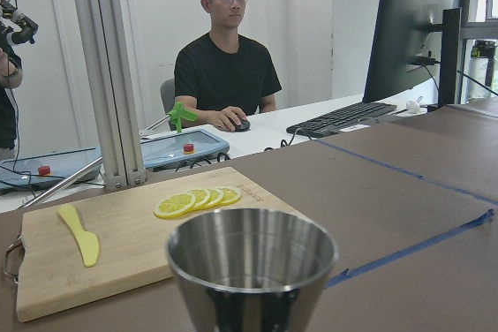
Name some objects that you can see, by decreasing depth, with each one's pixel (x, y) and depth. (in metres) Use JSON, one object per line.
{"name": "black computer mouse", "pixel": [245, 124], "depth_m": 1.379}
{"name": "green plastic part", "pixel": [178, 112], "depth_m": 1.305}
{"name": "black keyboard", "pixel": [329, 123], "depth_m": 1.300}
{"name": "red bottle cap", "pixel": [43, 170], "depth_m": 1.005}
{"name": "yellow lemon slice", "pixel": [231, 194], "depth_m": 0.578}
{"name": "yellow lemon slice", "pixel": [216, 194], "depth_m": 0.570}
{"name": "yellow lemon slice", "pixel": [202, 195], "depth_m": 0.566}
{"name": "yellow lemon slice", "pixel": [174, 206], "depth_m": 0.551}
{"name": "yellow plastic knife", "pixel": [87, 242], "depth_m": 0.481}
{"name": "wooden cutting board", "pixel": [53, 277], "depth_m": 0.422}

